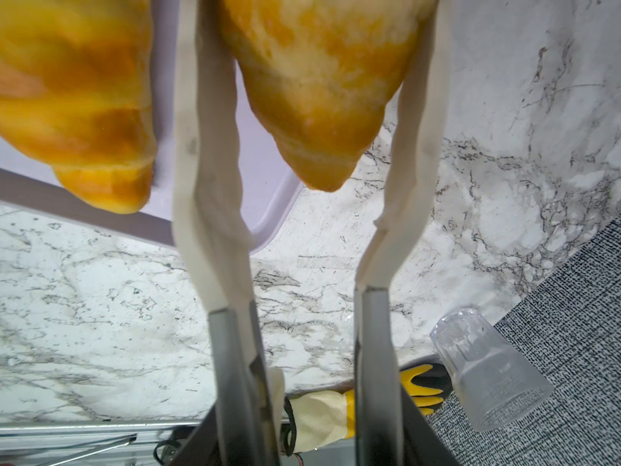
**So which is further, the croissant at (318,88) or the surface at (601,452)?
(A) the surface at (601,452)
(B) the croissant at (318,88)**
A

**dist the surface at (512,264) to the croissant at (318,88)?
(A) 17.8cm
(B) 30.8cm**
B

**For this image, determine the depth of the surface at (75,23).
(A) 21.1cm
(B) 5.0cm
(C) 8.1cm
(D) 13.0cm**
C

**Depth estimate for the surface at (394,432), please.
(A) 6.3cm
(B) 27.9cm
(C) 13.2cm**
A

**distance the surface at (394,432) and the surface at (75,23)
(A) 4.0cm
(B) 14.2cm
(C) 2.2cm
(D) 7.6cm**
B

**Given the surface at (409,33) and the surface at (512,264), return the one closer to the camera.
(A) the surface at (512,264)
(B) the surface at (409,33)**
B

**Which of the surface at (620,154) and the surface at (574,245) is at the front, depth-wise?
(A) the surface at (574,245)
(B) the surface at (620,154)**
B

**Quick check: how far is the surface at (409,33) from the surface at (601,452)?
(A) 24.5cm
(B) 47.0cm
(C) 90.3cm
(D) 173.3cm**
B

